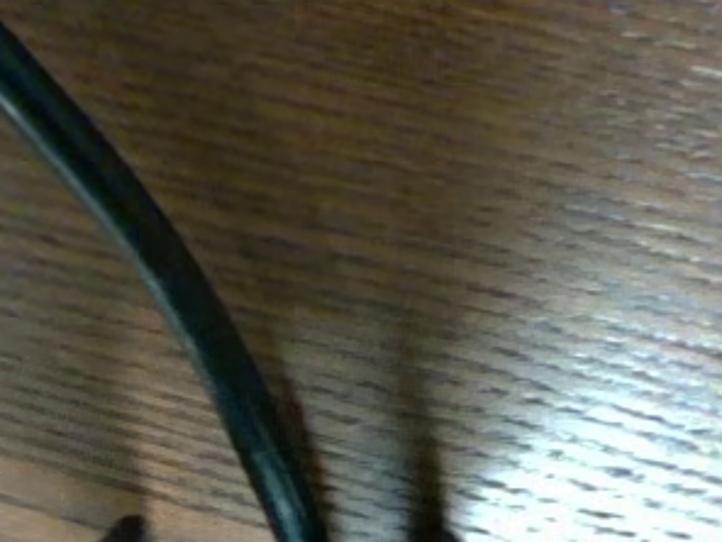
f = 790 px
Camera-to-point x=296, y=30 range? I'd estimate 3.1 inches.
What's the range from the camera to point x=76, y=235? Looks like 3.5 inches.
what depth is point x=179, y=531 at Approximately 4.0 inches.
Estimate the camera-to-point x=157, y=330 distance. Point x=157, y=330 sits about 3.6 inches away.
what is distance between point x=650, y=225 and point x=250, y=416 Approximately 1.9 inches.
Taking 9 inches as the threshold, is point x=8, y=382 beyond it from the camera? no
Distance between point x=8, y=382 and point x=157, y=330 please Roughly 0.8 inches in a straight line.
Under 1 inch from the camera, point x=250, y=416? no
